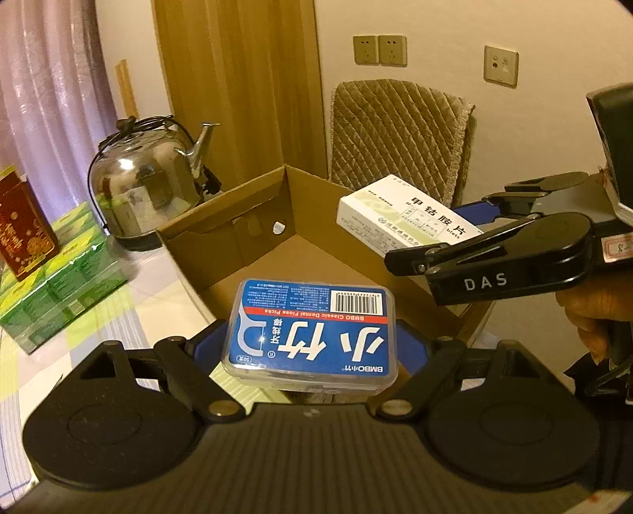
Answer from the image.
Input: Find which of the medicine box at (400, 215) and the open cardboard box at (253, 221) lies farther from the camera.
Output: The open cardboard box.
Input: I'm trying to figure out if the green shrink-wrapped pack or the steel kettle is closer to the camera. Which?
Output: The green shrink-wrapped pack is nearer.
Input: What distance separates the padded chair from the camera (inches)?
Output: Around 27.7 inches.
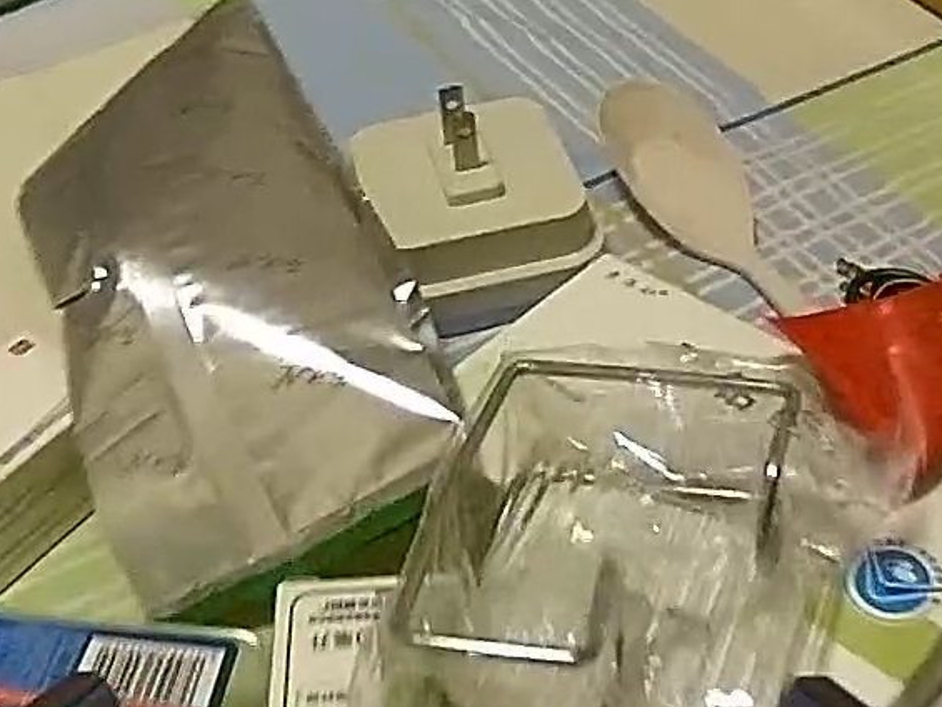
Input: Find which of the white spoon and the silver foil pouch lies farther from the camera.
Output: The white spoon.
Input: I'm trying to figure out if the red packet or the white plug adapter is closer to the camera. Which?
Output: The red packet is nearer.
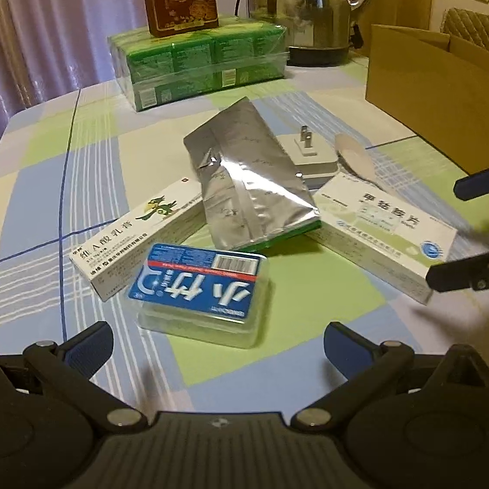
Input: Find which of the white plug adapter and the shrink-wrapped green pack lies farther from the camera.
Output: The shrink-wrapped green pack.
Input: I'm trying to figure out if the steel kettle or the silver foil pouch is closer to the camera. Which?
Output: The silver foil pouch is nearer.
